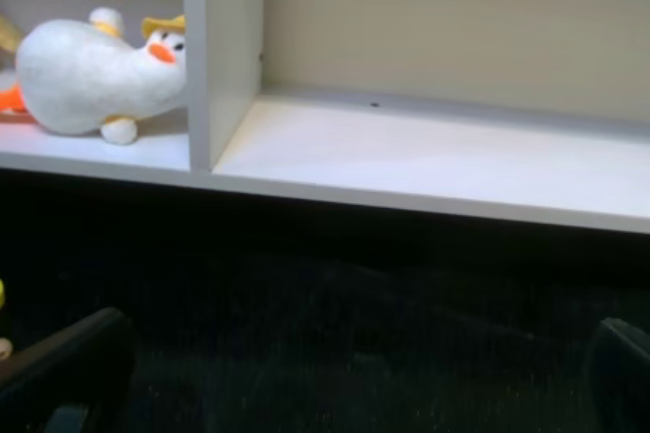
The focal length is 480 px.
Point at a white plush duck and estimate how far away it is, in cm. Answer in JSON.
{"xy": [97, 84], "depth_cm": 30.3}
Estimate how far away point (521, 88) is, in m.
0.486
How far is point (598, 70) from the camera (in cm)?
47.8
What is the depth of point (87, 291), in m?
0.319
